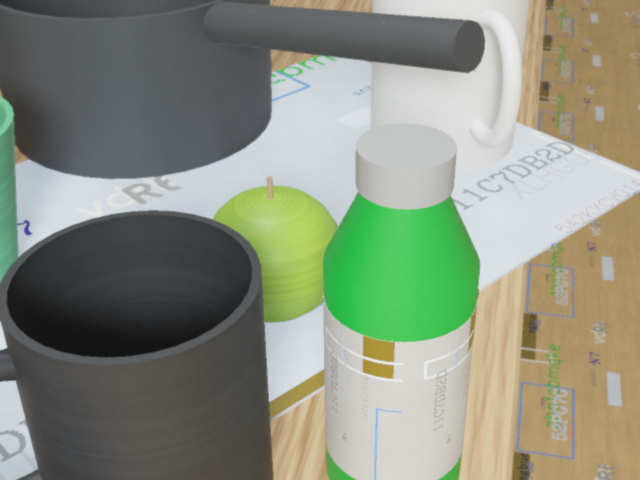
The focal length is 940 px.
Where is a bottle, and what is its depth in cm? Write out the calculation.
Pixel: (399, 313)
Opposite edges: (323, 301), (476, 301)
Apparent span = 476 - 323 = 153 px
Physical span ≈ 4.9 cm
Depth = focal length · physical span / apparent span = 940 · 4.9 / 153 = 30.1 cm
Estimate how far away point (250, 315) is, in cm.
28.2
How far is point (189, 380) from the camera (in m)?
0.27
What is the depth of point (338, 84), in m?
0.64
